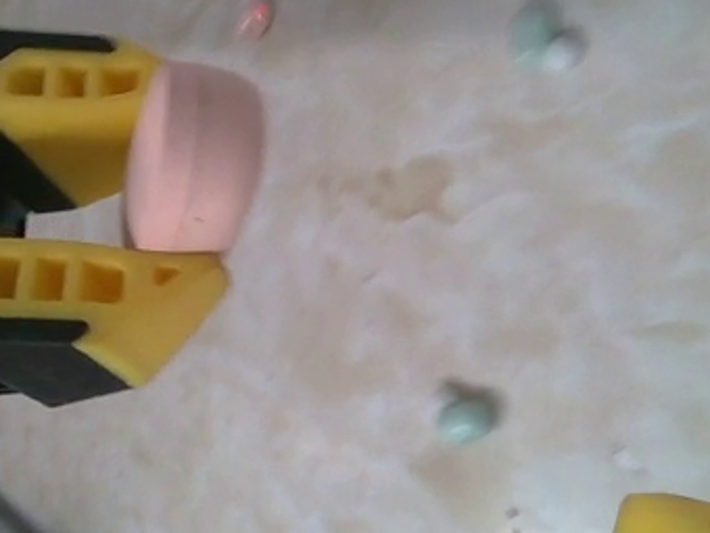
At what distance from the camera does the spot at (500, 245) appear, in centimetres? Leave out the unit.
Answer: 32.2
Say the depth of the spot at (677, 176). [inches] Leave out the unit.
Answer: 10.9
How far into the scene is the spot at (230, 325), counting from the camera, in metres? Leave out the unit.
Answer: 0.431
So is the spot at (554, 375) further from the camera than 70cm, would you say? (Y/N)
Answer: N
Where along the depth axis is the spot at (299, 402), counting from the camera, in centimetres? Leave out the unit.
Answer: 39.7
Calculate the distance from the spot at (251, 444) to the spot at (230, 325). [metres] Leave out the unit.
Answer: 0.062
